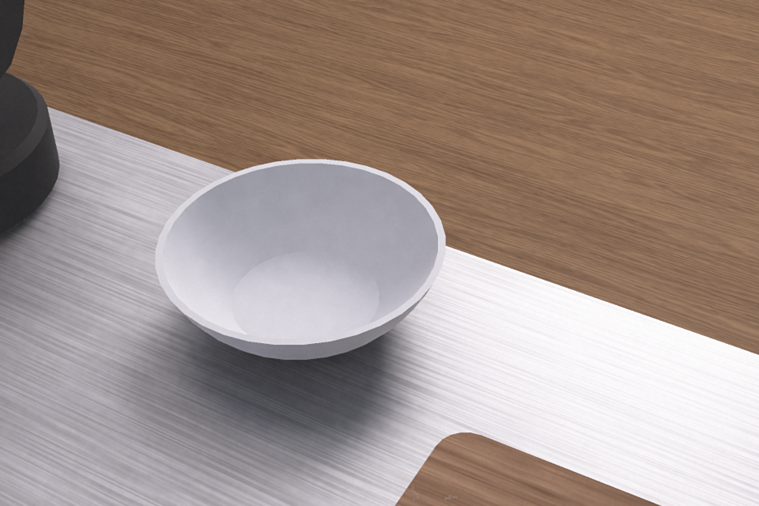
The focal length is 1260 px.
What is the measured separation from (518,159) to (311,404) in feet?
4.385

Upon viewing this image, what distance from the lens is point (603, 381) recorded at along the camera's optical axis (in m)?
0.477

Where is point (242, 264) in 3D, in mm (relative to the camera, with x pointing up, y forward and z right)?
(-5, 525, -57)

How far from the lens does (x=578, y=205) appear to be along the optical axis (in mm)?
1692

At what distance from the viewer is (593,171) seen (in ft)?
5.741

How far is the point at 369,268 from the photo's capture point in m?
0.523

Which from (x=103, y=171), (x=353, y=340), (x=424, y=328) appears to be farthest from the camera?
(x=103, y=171)

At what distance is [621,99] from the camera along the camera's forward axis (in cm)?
188.7

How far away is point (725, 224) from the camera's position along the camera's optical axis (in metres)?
1.653

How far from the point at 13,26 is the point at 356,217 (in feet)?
0.555

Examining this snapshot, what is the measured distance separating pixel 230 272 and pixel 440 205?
3.901 ft

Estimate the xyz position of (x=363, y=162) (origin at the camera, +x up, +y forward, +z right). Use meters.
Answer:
(0.128, 1.779, -0.023)

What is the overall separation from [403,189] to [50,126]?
0.172 m

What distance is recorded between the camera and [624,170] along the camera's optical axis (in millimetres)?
1749

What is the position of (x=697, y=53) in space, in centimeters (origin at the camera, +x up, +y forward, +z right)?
(31.5, 198.2, 50.2)

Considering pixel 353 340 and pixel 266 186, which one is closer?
pixel 353 340

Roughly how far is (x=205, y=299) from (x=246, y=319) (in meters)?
0.018

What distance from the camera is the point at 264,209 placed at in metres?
0.534

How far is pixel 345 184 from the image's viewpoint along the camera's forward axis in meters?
0.533

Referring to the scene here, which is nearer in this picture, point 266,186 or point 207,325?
point 207,325

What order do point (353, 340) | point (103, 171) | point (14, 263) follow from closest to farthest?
point (353, 340), point (14, 263), point (103, 171)

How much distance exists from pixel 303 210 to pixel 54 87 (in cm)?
151.1

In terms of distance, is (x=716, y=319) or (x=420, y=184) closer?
(x=716, y=319)
